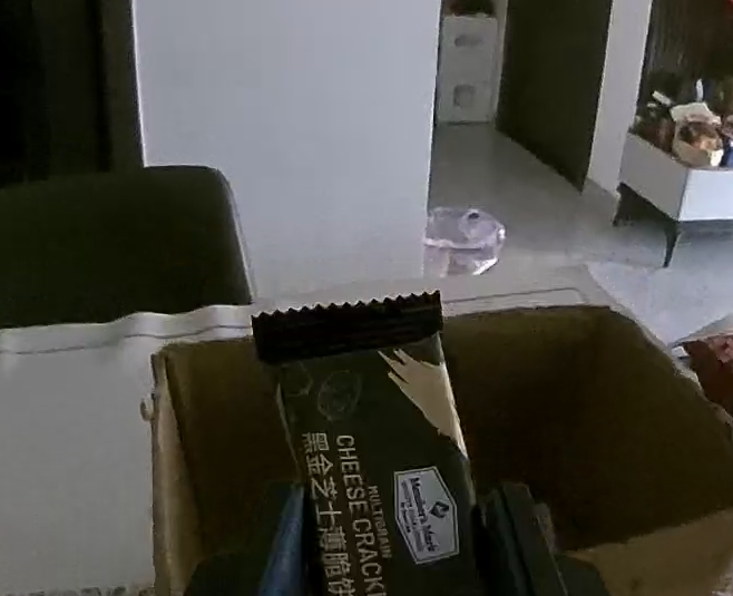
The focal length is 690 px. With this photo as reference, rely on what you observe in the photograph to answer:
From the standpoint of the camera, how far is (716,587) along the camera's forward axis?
0.829ft

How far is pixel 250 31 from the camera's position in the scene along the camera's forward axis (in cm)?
122.0

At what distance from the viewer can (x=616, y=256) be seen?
236.5 cm

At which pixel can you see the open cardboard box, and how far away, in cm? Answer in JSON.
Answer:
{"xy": [639, 462], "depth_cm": 32.7}

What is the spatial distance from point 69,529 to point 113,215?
320mm

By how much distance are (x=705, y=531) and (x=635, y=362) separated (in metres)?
0.121

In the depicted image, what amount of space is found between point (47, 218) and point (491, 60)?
126.40 inches

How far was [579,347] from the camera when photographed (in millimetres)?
352

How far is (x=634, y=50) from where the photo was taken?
7.721ft

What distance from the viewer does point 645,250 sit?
95.38 inches

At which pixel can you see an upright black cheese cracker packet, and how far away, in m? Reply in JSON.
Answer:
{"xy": [377, 496], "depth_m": 0.119}

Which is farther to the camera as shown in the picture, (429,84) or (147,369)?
(429,84)

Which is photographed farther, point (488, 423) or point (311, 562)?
point (488, 423)

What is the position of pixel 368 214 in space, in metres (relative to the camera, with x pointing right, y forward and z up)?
(0.003, 1.499, 0.183)

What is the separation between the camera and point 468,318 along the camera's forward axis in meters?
0.333

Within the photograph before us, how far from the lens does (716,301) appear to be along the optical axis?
210.7 cm

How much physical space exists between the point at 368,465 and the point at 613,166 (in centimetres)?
274.1

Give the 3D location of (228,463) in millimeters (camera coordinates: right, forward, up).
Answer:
(-71, 339, -84)

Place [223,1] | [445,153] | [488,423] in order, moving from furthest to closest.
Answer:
1. [445,153]
2. [223,1]
3. [488,423]
